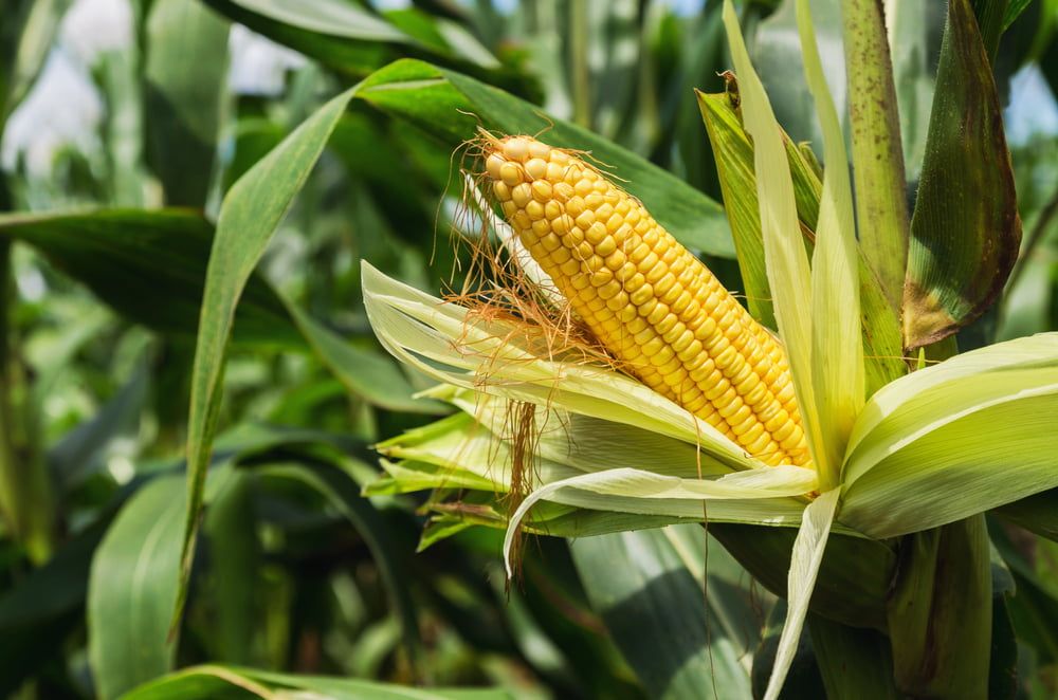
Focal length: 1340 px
dist the pale green husk leaf near 570,459 to the corn cob near 649,298? -> The Euclidean distance from the pale green husk leaf near 570,459 to the corn cob near 649,298 measures 8.2 cm.
dist the green leaf near 229,284 to the spot at 639,352? -> The Euclidean distance from the green leaf near 229,284 to the spot at 639,352 measures 16.9 cm.
dist the spot at 733,505 to the spot at 403,85? -> The Euclidean distance from the spot at 733,505 to the spot at 403,85 measures 24.6 cm.
Quick sanity check: the pale green husk leaf near 570,459 more than 120 cm out from the camera? True or false? -> False.
